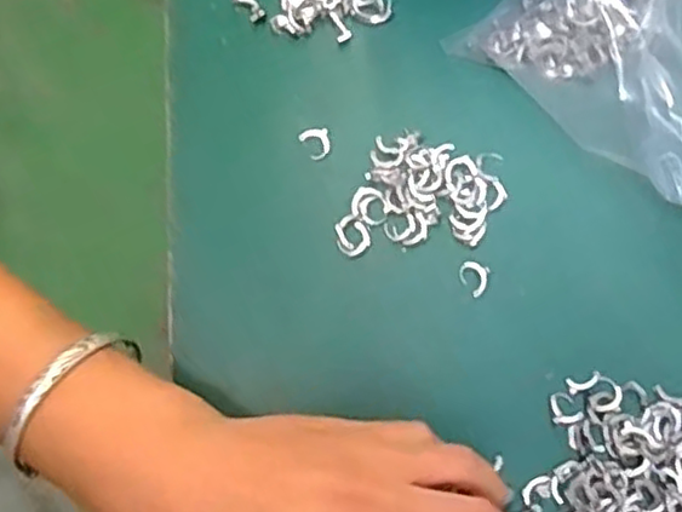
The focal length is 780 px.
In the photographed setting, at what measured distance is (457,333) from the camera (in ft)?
1.073

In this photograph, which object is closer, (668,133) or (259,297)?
(668,133)

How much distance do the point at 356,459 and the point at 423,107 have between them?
0.517 ft

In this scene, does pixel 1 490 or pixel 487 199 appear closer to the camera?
pixel 487 199

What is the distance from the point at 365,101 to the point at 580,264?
4.69 inches

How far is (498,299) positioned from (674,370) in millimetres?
78

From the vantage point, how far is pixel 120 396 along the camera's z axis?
28.8cm

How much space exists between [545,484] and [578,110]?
160mm

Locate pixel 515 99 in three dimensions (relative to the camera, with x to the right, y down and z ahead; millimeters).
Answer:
(77, -69, 340)

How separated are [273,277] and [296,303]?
0.015 meters

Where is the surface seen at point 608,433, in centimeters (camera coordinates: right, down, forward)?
(10.7, 7.1, 30.8)

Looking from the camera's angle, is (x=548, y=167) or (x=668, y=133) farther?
(x=548, y=167)

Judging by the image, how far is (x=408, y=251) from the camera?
1.094 ft

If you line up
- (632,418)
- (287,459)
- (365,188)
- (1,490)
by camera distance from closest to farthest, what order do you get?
(287,459) < (632,418) < (365,188) < (1,490)

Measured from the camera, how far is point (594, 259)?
1.067ft

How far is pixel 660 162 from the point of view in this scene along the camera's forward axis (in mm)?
294

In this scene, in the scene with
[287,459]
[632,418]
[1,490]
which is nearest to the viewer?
[287,459]

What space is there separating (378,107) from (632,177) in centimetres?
11.6

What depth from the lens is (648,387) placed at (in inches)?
12.30

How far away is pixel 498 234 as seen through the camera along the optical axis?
331mm

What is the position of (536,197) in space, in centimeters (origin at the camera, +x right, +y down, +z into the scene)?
(8.4, -2.5, 33.1)

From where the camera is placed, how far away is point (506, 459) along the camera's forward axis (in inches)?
12.34

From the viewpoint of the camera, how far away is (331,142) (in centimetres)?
34.7
